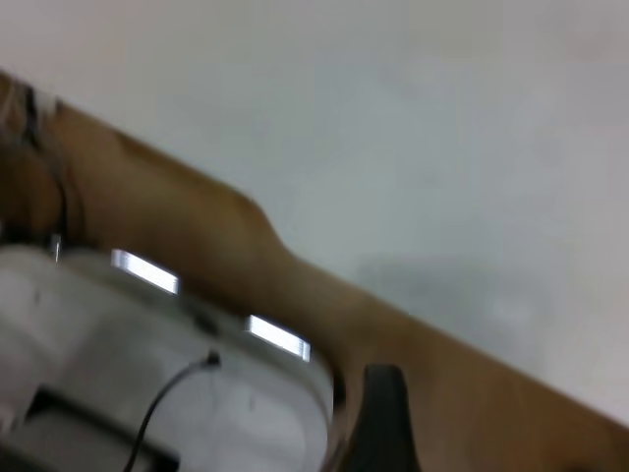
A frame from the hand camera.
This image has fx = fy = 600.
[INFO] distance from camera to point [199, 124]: 0.486 m
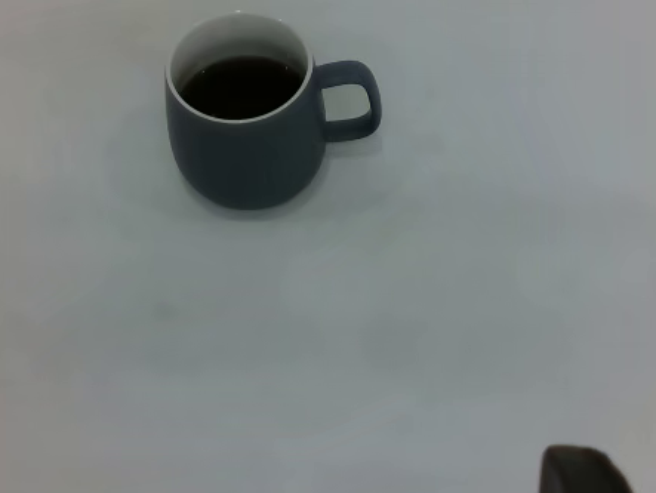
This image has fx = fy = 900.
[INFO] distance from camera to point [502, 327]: 0.529 m
